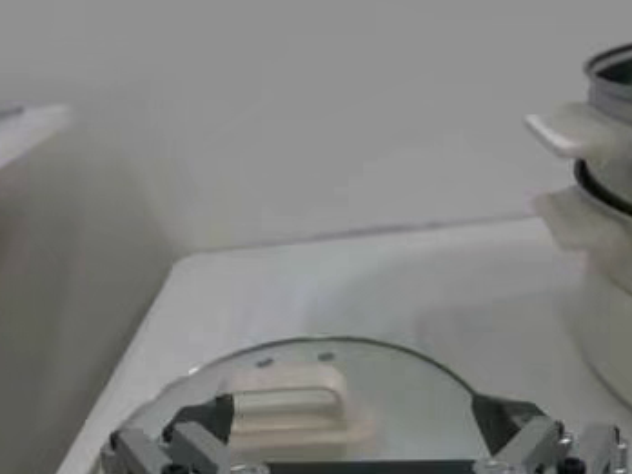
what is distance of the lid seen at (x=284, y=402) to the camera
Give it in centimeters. Approximately 38.4 cm
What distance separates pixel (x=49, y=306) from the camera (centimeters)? Approximately 78.8 cm
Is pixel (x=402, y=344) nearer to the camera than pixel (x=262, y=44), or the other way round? Pixel (x=402, y=344)
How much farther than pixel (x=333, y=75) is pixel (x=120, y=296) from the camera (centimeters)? Approximately 11.3 cm
